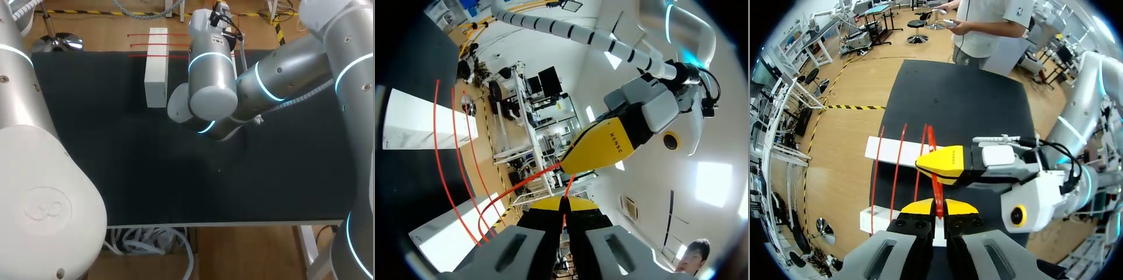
Roughly how far is the long white block at column 890, row 150 from the spot at pixel column 843, row 189 in the actual scene?
[A] 885 millimeters [B] 1255 millimeters
-> B
Find the distance between the spot at pixel column 843, row 189 and the camera.
[A] 1727 millimeters [B] 662 millimeters [C] 1069 millimeters
-> C
what depth is the long white block at column 890, row 150 at
[A] 335 millimeters [B] 150 millimeters [C] 224 millimeters [D] 501 millimeters
-> A
Compute the depth of the spot at pixel column 838, row 174 in camera coordinates.
[A] 1107 millimeters [B] 1976 millimeters
-> A
distance camera the spot at pixel column 988, row 127
[A] 494 millimeters [B] 277 millimeters [C] 880 millimeters [D] 156 millimeters
-> A
How far apart are the spot at pixel column 838, row 174 and the spot at pixel column 836, row 109 in real space, point to point?
[A] 846 millimeters [B] 536 millimeters
-> A
quick check: the spot at pixel column 865, row 165 or the spot at pixel column 899, row 196 closer to cam?
[A] the spot at pixel column 865, row 165 [B] the spot at pixel column 899, row 196
-> B
What's the depth to the spot at pixel column 899, row 160?
[A] 329 millimeters [B] 160 millimeters [C] 676 millimeters
-> A
